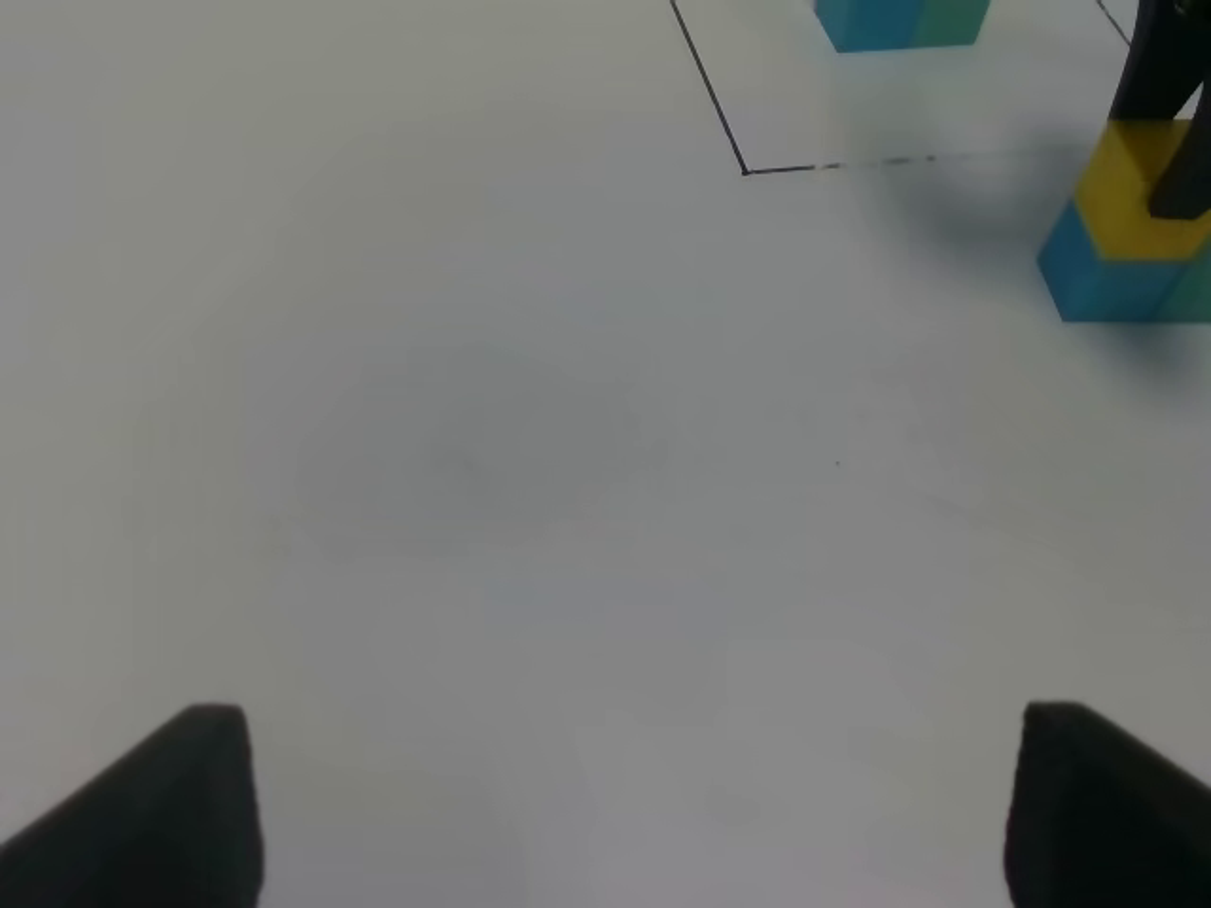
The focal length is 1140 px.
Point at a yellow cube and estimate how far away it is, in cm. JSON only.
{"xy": [1132, 152], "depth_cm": 45.7}
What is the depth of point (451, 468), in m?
0.422
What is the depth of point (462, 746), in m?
0.357
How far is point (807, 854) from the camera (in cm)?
34.8
